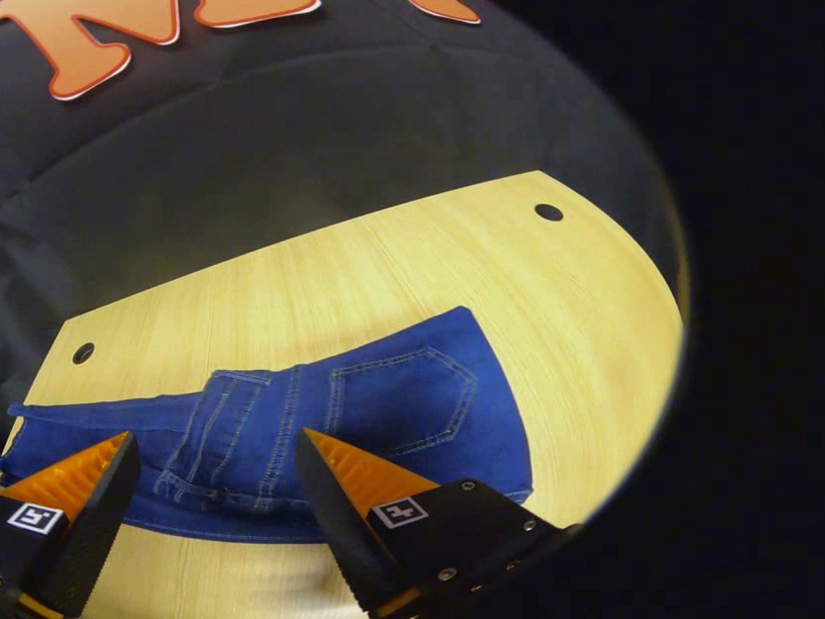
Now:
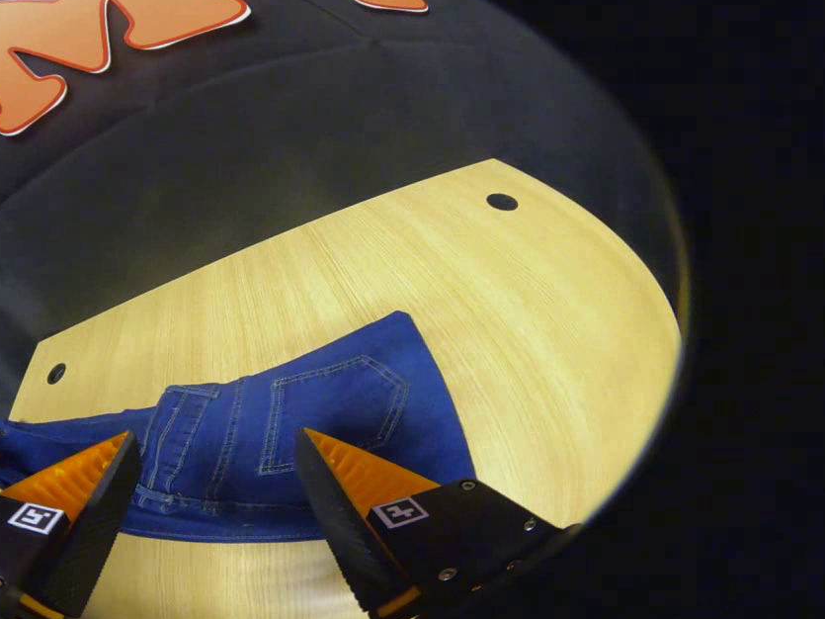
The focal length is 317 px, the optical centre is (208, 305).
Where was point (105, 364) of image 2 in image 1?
[138, 346]
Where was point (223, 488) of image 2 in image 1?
[280, 484]
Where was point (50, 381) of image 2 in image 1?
[76, 361]
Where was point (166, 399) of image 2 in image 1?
[213, 385]
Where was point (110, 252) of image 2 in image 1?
[155, 230]
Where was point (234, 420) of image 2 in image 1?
[290, 410]
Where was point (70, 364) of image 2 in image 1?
[99, 344]
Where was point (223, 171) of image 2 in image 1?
[284, 155]
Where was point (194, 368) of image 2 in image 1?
[239, 354]
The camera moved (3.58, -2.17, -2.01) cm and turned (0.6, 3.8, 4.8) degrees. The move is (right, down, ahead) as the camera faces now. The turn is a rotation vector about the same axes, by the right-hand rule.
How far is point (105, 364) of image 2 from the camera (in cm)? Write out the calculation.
Match in image 1: (138, 346)
Lens distortion: too large to triangulate
Depth by eye ~ 49.7 cm
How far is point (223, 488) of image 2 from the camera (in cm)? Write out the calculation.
Match in image 1: (280, 484)
Lens distortion: too large to triangulate
Depth by eye ~ 22.0 cm
